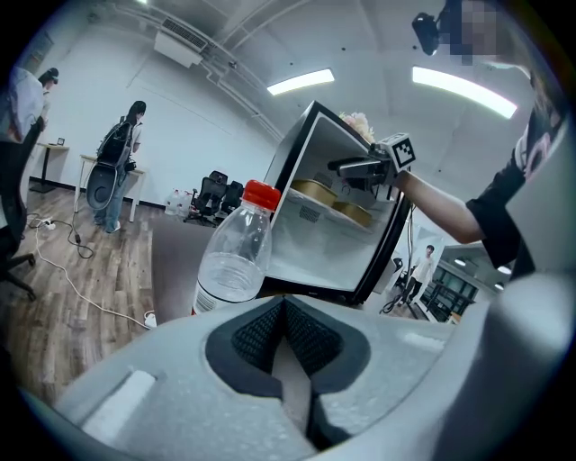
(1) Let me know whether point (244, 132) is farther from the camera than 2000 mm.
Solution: Yes
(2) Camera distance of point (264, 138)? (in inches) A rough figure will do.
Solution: 127
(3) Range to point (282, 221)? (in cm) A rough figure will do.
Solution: 52
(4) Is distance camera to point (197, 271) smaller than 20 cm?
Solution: No
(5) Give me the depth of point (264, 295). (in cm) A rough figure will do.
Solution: 32
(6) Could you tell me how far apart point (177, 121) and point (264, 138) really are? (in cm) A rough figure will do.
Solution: 211
